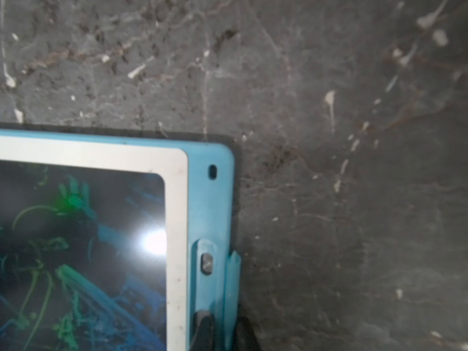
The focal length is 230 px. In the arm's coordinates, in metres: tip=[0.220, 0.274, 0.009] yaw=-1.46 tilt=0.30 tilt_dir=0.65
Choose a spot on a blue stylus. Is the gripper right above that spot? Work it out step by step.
Blue stylus: pixel (230, 285)
Spot straight below the gripper: (232, 327)
Gap right in the picture ≈ 0.000 m
Gap up in the picture ≈ 0.020 m
Picture right, in the arm's axes = (cos(yaw), sin(yaw)) = (cos(-1.46), sin(-1.46)) = (0.111, -0.994)
Picture up, in the arm's axes = (-sin(yaw), cos(yaw)) = (0.994, 0.111)
Move = gap right × picture right + gap up × picture up = 0.000 × (0.111, -0.994) + 0.020 × (0.994, 0.111) = (0.020, 0.002) m
New position = tip + move = (0.220, 0.274) + (0.020, 0.002) = (0.240, 0.276) m
Distance to move = √(0.020² + 0.002²) = 0.02010 m
Lined up (within 0.02 m)? 0.02010 ≥ 0.02, so no
